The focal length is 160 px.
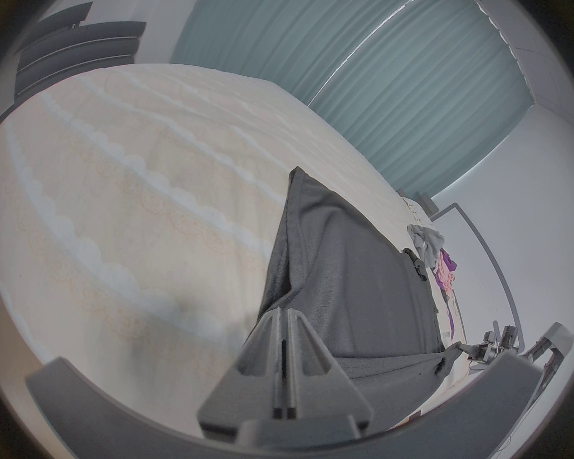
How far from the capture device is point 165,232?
0.317 feet

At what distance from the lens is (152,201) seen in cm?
9.9

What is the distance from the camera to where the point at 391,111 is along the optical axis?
1.093m

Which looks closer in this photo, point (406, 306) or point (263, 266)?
point (263, 266)

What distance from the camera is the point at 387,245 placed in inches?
12.80

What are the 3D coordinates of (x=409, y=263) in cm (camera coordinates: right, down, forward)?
(32.4, 8.9, 36.1)

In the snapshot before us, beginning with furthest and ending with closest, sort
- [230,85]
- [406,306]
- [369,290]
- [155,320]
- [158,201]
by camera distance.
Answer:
[230,85] → [406,306] → [369,290] → [158,201] → [155,320]

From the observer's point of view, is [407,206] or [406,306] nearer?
[406,306]

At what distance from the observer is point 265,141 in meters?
0.254

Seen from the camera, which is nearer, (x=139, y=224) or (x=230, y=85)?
(x=139, y=224)

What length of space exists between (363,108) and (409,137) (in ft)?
1.772

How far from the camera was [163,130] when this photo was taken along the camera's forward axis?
13.5 cm

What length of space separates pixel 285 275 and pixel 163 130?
8.02 inches

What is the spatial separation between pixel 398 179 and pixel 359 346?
194.6 cm

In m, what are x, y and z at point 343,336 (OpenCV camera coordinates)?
(0.053, 0.099, 0.129)

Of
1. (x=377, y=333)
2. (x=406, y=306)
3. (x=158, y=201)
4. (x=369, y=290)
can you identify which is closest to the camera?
(x=158, y=201)

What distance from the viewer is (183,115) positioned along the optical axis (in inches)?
6.64

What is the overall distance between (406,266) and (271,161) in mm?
394

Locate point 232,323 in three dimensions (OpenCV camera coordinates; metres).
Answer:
(-0.036, 0.062, 0.094)

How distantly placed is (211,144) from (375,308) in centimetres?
29.0

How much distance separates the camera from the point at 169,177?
0.118m

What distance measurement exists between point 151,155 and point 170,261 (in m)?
0.105

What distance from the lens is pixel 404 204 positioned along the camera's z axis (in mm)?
1206
